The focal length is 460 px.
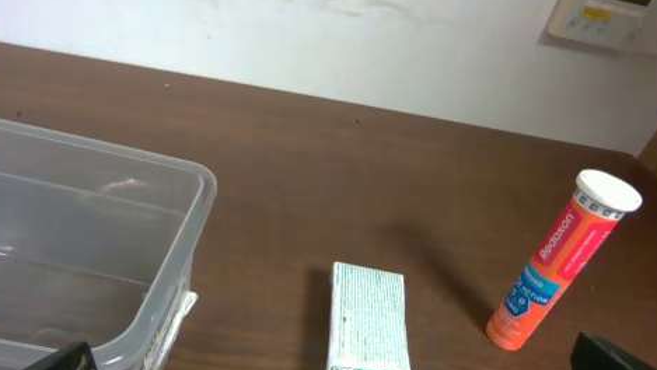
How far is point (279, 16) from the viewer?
1.822 ft

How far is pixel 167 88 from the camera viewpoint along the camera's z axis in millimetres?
538

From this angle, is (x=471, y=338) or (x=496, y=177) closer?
(x=471, y=338)

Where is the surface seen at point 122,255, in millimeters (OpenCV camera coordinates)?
(-129, 44, 279)

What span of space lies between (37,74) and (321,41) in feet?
1.082

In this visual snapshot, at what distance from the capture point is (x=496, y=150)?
608 millimetres

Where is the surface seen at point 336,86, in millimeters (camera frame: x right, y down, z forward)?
(11, -131, 611)

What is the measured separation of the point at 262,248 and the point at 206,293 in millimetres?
63

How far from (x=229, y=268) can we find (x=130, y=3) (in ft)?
1.245

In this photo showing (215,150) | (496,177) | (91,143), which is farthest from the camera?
(496,177)

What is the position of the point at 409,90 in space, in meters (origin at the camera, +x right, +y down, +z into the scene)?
(0.110, -0.128, 0.624)

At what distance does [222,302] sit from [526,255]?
11.19 inches

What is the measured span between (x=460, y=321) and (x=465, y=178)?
22.5 centimetres

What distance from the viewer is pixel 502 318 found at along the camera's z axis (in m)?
0.318

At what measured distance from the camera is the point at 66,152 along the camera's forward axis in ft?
0.791

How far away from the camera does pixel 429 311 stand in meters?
0.337

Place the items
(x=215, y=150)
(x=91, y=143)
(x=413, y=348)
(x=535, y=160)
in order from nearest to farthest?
(x=91, y=143) → (x=413, y=348) → (x=215, y=150) → (x=535, y=160)

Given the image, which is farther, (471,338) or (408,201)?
(408,201)

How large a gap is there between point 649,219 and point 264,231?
47.3 centimetres

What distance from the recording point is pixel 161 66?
1.895 feet

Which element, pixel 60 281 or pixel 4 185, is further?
pixel 60 281

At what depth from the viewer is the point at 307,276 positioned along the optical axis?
1.109 ft

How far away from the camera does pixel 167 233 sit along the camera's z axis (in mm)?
267
